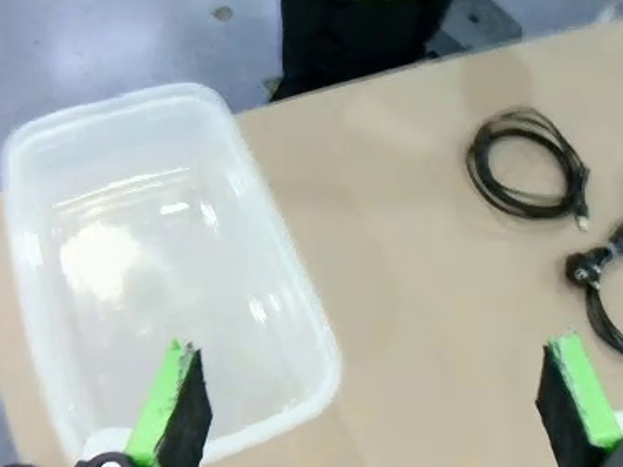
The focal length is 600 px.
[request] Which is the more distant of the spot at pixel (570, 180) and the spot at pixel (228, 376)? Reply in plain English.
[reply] The spot at pixel (570, 180) sits farther back.
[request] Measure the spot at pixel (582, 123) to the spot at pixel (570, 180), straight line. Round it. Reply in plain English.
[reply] About 13cm.
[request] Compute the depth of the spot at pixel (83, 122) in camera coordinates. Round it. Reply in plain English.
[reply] Roughly 53cm from the viewpoint.
